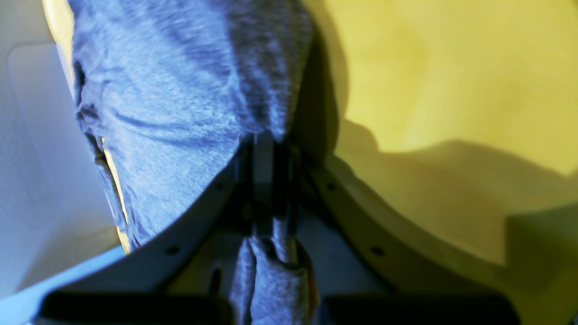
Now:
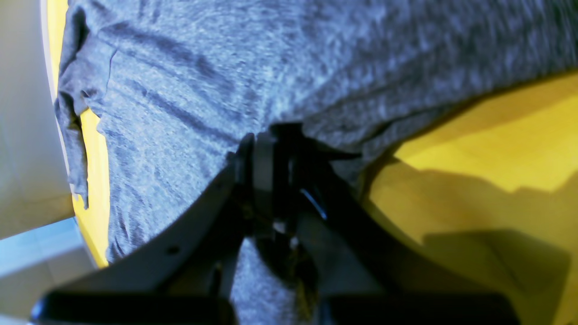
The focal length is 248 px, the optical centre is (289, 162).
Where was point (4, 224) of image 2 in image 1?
[65, 258]
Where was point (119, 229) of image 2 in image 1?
hidden
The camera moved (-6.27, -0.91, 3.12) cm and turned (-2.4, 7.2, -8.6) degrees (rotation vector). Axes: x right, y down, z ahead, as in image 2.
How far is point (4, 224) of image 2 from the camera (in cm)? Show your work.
In image 1: (65, 258)
Lens distortion: too large to triangulate
Estimated depth ≈ 59.0 cm
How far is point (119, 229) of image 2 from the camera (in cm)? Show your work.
In image 1: hidden, so can't triangulate
Estimated depth ≈ 36.7 cm
